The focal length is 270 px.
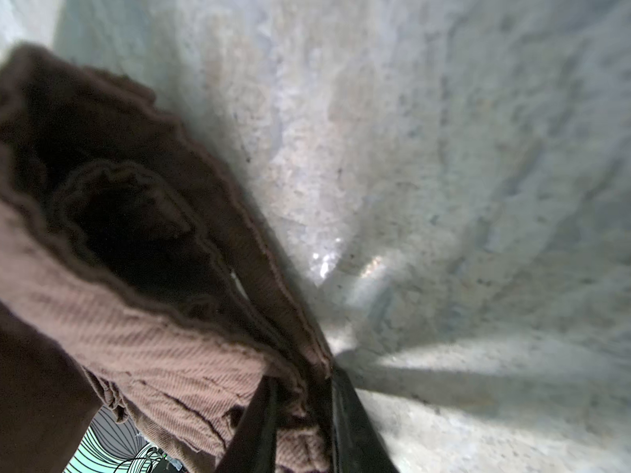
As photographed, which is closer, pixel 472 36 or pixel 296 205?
pixel 472 36

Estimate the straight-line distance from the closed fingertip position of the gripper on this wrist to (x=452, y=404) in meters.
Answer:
0.05

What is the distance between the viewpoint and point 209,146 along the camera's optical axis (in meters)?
0.07

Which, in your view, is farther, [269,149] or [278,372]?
[278,372]

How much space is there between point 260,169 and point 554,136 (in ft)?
0.18

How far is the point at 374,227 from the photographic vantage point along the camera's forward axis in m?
0.06

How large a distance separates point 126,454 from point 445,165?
3.169ft

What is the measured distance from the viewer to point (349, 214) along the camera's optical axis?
0.06 metres

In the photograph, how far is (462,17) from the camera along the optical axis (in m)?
0.04

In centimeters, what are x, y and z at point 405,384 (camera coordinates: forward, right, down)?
(8.2, 2.7, 4.2)

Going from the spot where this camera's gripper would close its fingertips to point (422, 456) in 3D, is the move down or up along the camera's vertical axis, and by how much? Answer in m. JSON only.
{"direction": "down", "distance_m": 0.024}

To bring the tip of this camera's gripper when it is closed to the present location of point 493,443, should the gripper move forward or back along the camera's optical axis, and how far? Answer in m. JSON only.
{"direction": "back", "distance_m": 0.017}

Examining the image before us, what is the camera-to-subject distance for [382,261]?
0.207 ft

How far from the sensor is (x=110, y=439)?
65.1cm

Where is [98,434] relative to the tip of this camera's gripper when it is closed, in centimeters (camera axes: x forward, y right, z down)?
(54.4, -53.6, 41.2)

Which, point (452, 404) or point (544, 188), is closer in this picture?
point (544, 188)

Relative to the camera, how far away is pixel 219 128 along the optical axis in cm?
6.5

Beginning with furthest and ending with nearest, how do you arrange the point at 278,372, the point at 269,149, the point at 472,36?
the point at 278,372
the point at 269,149
the point at 472,36

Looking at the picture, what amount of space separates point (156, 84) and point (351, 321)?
81 millimetres

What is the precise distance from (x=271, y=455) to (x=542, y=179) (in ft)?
0.26

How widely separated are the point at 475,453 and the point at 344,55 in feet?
0.35

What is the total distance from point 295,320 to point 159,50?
0.08 meters

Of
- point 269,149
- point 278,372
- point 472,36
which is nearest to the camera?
point 472,36

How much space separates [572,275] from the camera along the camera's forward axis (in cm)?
4.7

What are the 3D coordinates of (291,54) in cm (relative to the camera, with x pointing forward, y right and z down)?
(4.9, -0.5, -3.2)

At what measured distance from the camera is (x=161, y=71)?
65mm

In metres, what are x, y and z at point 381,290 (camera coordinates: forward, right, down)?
(0.068, 0.016, 0.013)
